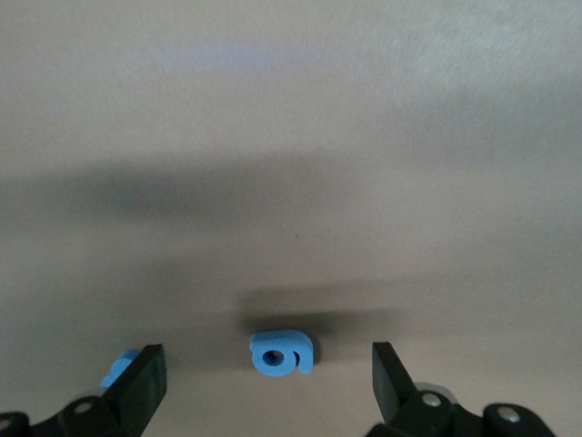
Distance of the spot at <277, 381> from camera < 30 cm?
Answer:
yep
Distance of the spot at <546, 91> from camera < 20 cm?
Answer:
yep
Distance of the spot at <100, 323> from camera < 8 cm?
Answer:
nope
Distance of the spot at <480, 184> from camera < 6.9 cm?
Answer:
nope
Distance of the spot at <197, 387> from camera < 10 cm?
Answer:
nope
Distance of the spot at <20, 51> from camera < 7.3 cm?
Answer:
nope
